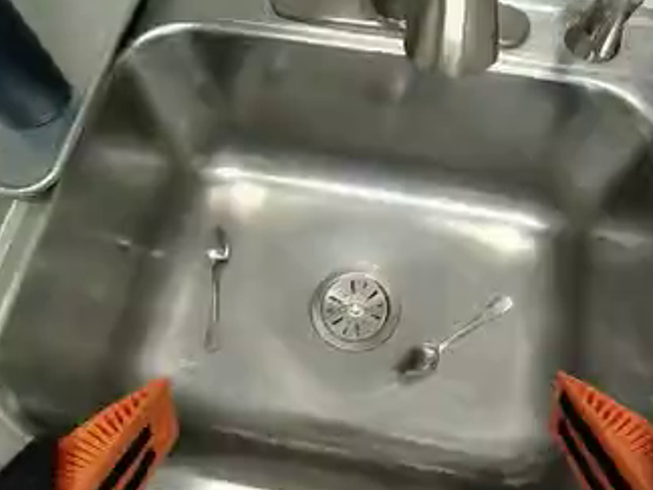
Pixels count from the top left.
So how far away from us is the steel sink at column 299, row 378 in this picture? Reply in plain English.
Looking through the camera, the steel sink at column 299, row 378 is about 44.9 centimeters away.
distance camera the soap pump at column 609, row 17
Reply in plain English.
From the lens, the soap pump at column 609, row 17 is about 43.1 centimeters away.
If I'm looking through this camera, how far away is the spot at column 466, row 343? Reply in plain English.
The spot at column 466, row 343 sits 45.7 centimeters from the camera.
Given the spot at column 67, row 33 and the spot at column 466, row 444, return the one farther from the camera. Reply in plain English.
Seen from the camera, of the spot at column 67, row 33 and the spot at column 466, row 444 the further one is the spot at column 67, row 33.
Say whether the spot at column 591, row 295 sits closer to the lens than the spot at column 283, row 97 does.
yes
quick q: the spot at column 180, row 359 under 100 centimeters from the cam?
yes
